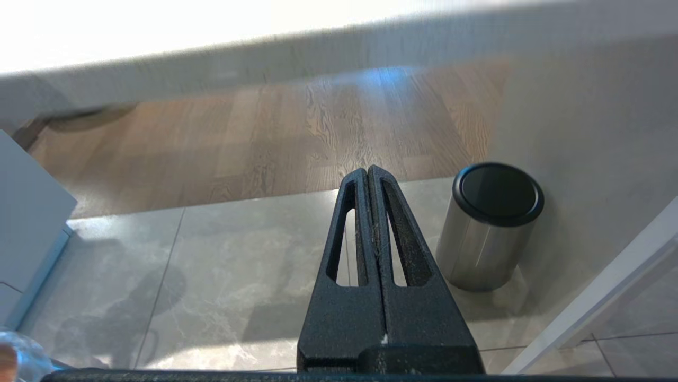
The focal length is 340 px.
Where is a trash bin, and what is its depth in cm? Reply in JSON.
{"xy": [495, 207], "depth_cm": 78.3}
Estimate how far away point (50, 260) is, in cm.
112.1
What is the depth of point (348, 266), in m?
1.003
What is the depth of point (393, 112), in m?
1.542
